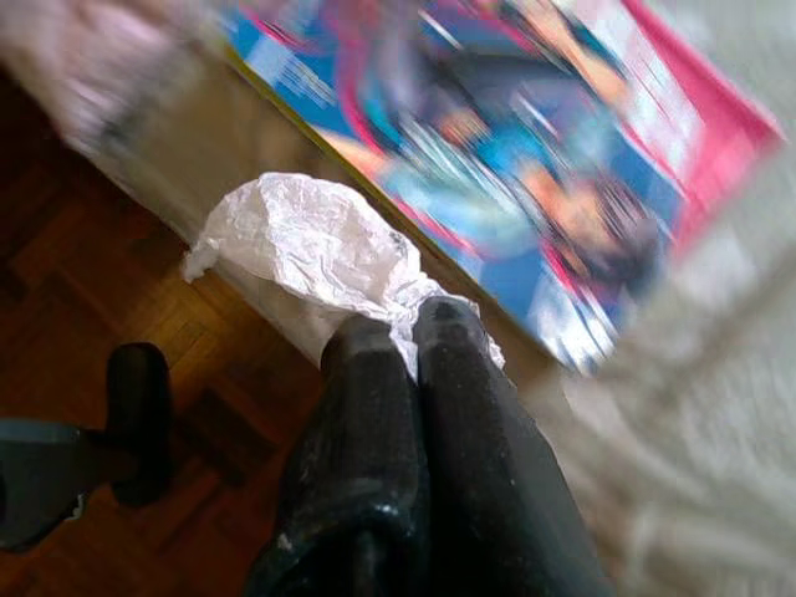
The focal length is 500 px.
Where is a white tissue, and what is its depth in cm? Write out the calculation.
Location: (302, 233)
Edges: (213, 210), (423, 301)
Size in pixels = sqrt((423 - 213)**2 + (301 - 210)**2) = 229 px
Actual size ~ 4.8 cm
Depth = focal length * actual size / size in pixels = 500 * 4.8 / 229 = 10.5 cm
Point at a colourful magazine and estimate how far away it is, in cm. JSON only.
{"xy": [554, 139], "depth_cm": 20.6}
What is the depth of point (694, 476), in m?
0.226
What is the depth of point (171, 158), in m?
0.238
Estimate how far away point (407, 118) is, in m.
0.203
